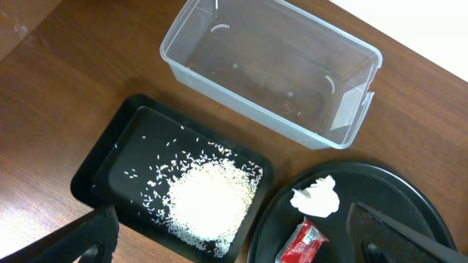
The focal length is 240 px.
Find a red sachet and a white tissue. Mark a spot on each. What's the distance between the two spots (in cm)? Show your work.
Red sachet: at (300, 249), depth ~ 38.3 cm
White tissue: at (316, 201), depth ~ 38.0 cm
Offset across the image ~ 8.3 cm
Depth offset = 38.3 - 38.0 = 0.3 cm
Straight-line distance = sqrt(offset across the image**2 + depth offset**2) = sqrt(8.3**2 + 0.3**2) = 8.3 cm
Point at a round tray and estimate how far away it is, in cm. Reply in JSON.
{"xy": [369, 185], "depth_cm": 43.2}
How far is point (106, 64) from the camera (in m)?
0.434
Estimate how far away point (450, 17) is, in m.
0.426
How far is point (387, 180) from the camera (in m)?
0.431
